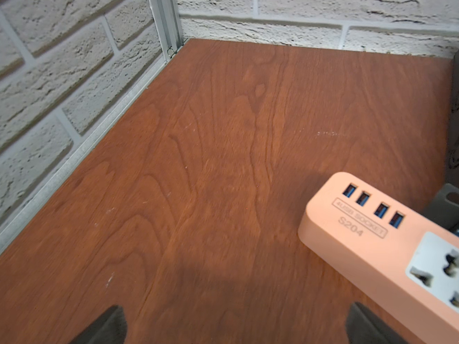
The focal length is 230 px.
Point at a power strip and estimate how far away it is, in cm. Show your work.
Pixel: (448, 290)
Edge pixels: (400, 323), (453, 234)
Apparent span = √((453 − 400)² + (323 − 234)²) = 104 px
Real span ≈ 5.6 cm
Distance from the camera = focal length × real span ÷ apparent span = 230 × 5.6 ÷ 104 = 12.4 cm
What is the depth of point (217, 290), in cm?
15.6
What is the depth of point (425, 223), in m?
0.14
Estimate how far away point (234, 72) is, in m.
0.32
